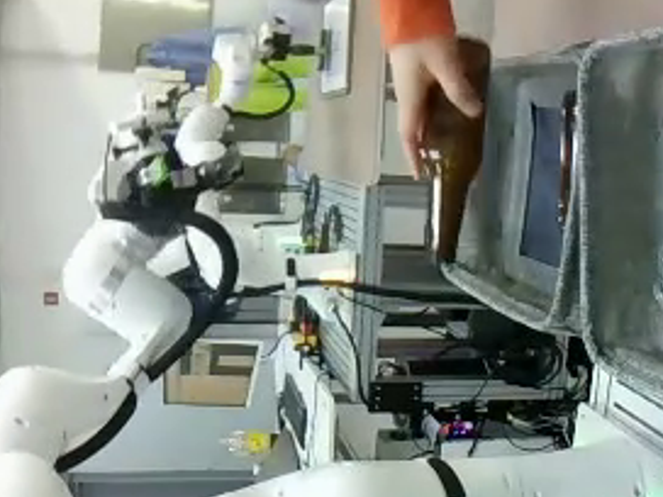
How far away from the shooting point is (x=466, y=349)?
103.37 inches

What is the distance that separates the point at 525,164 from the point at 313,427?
1.74 metres

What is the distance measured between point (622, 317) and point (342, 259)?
1.68 m

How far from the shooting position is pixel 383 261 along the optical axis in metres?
2.35

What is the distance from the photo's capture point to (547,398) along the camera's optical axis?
249.4 cm

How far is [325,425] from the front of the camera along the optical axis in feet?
7.96

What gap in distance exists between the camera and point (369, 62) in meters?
2.29

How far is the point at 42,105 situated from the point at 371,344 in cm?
380.1

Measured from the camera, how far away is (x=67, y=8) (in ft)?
17.59

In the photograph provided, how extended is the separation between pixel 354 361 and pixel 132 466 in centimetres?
308.0

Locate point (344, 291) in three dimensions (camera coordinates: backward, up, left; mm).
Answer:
(-2249, -108, -34)

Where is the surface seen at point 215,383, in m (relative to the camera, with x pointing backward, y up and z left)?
(-3.467, -0.535, 0.465)

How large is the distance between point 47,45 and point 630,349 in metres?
5.36

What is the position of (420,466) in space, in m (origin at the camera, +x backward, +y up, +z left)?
(-0.909, -0.230, -0.093)

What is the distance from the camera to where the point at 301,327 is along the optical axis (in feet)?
8.93

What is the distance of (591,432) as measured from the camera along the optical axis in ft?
3.33

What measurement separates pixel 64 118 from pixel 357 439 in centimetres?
367.0

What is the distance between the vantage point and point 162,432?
16.483 ft
